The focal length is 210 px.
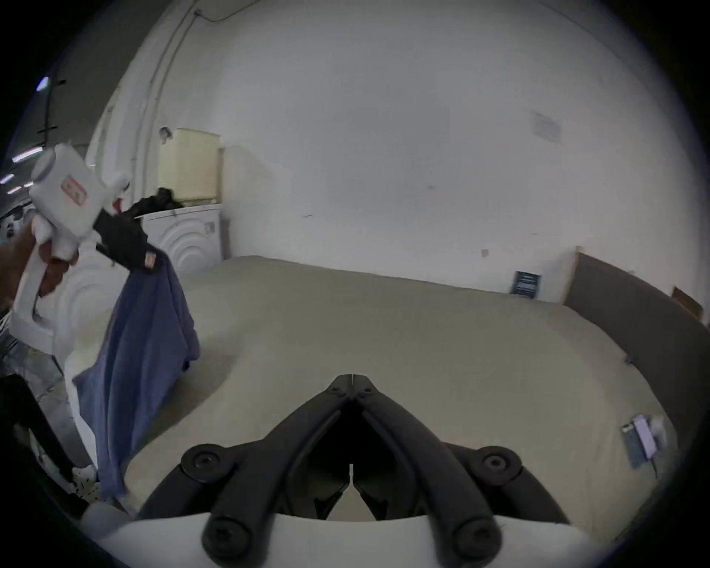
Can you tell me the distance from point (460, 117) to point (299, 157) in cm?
88.5

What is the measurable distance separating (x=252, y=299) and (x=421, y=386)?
61.2 centimetres

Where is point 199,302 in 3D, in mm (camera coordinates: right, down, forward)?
(-562, 66, 622)

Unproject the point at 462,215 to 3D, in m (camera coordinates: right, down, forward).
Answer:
(0.533, -0.341, 0.924)

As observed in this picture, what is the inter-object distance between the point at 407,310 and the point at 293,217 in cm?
82.4

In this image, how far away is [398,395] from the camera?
1.183 feet

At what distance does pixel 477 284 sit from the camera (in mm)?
1010

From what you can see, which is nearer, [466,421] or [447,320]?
[466,421]

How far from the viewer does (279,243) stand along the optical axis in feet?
3.924

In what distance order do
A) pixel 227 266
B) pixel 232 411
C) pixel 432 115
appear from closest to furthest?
1. pixel 232 411
2. pixel 432 115
3. pixel 227 266

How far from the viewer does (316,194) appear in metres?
1.055

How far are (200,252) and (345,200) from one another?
3.025 feet

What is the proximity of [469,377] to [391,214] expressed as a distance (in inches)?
32.59

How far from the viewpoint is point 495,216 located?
0.880 metres

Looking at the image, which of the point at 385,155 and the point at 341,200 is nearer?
the point at 385,155

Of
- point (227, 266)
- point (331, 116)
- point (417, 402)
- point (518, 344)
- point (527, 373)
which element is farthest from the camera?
point (227, 266)

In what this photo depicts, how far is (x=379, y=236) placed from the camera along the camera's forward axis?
1.053 meters

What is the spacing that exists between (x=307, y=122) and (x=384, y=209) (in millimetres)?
666

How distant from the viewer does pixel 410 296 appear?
33.28 inches

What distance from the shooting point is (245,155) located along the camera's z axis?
41.83 inches

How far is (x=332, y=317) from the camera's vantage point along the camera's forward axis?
632mm

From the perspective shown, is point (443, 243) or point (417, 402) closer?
point (417, 402)

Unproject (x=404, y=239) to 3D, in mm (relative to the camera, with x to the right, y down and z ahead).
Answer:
(251, -226, 1030)
